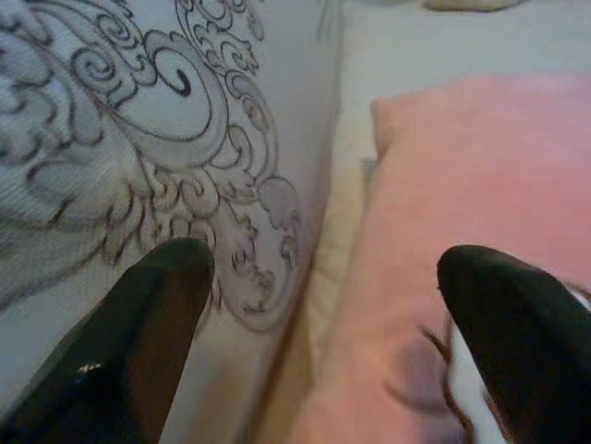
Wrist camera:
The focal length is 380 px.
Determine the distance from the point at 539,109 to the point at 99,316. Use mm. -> 287 millimeters
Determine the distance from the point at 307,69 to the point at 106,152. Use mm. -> 255 millimeters
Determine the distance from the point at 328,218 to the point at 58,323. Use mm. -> 306 millimeters
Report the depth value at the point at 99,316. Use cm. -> 6.5 centimeters
